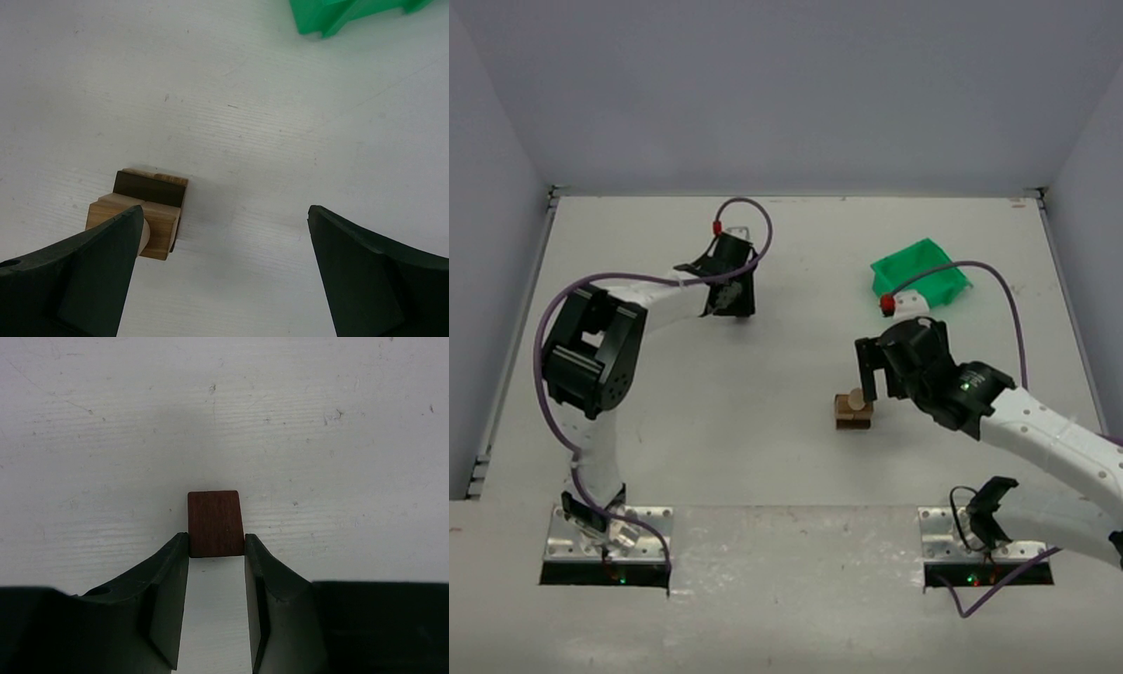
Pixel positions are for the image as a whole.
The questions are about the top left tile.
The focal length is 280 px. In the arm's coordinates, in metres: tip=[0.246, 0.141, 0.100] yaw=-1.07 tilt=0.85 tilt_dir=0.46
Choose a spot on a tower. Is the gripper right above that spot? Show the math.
Tower: at (150, 204)
Spot straight below the gripper: (223, 188)
Error right in the image ≈ -0.059 m
Error up in the image ≈ -0.009 m
Image right, in the arm's axes = (cos(yaw), sin(yaw)) = (cos(-1.07), sin(-1.07)) = (0.480, -0.877)
Image up, in the arm's axes = (-sin(yaw), cos(yaw)) = (0.877, 0.480)
Move = error right × image right + error up × image up = -0.059 × (0.480, -0.877) + (-0.009) × (0.877, 0.480) = (-0.036, 0.047) m
Goal = tip + move = (0.246, 0.141) + (-0.036, 0.047) = (0.210, 0.188) m
Distance to move = √((-0.036)² + 0.047²) = 0.059 m
Lined up (within 0.02 m)? 0.059 ≥ 0.02, so no
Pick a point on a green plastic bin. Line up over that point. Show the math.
Green plastic bin: at (351, 14)
Spot straight below the gripper: (223, 188)
Error right in the image ≈ 0.106 m
Error up in the image ≈ 0.147 m
Image right, in the arm's axes = (cos(yaw), sin(yaw)) = (cos(-1.07), sin(-1.07)) = (0.480, -0.877)
Image up, in the arm's axes = (-sin(yaw), cos(yaw)) = (0.877, 0.480)
Move = error right × image right + error up × image up = 0.106 × (0.480, -0.877) + 0.147 × (0.877, 0.480) = (0.180, -0.022) m
Goal = tip + move = (0.246, 0.141) + (0.180, -0.022) = (0.426, 0.119) m
Distance to move = √(0.180² + (-0.022)²) = 0.181 m
Lined up already (within 0.02 m)? 0.181 ≥ 0.02, so no
